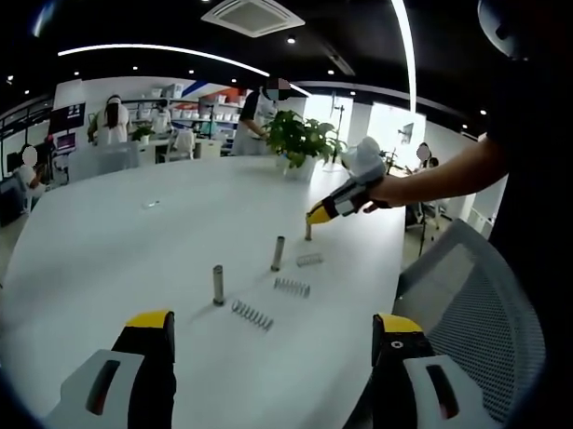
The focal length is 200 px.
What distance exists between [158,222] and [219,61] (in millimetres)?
5593

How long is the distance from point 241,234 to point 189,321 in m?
0.226

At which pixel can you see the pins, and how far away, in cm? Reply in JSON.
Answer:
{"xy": [218, 285], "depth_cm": 20.5}

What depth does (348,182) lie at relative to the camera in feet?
1.275

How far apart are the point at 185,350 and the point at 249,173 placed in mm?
851

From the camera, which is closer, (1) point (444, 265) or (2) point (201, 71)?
(1) point (444, 265)

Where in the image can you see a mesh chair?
[469,301]

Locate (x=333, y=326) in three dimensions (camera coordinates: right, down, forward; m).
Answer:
(0.060, 0.139, 0.214)

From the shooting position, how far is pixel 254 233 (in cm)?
40.4

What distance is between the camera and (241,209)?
1.655 feet

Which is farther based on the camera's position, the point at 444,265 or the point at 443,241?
the point at 443,241

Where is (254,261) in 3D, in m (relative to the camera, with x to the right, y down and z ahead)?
(-0.052, 0.077, 0.317)

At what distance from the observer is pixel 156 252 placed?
279 mm

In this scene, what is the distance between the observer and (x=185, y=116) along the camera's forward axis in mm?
4070

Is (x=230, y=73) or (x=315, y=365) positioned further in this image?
(x=230, y=73)

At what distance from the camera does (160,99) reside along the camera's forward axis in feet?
11.560

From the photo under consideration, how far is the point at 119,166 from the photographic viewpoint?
762 millimetres

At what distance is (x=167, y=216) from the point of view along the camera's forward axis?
40.2 centimetres

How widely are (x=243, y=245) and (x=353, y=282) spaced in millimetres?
206
